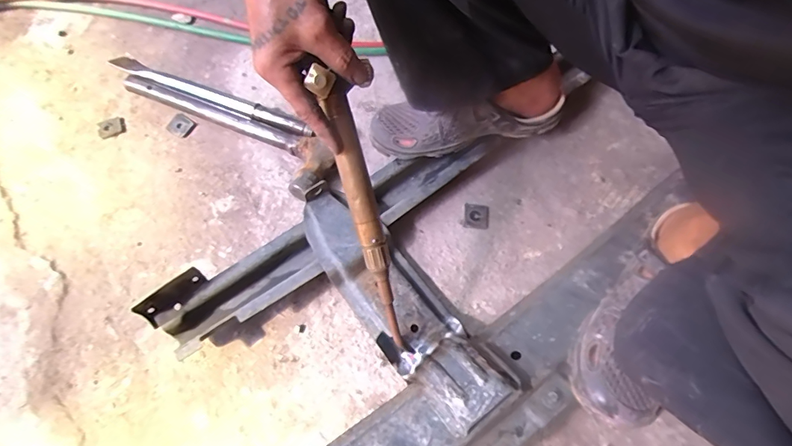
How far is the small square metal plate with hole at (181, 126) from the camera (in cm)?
66.1
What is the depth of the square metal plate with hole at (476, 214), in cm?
60.0
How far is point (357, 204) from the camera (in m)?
0.41
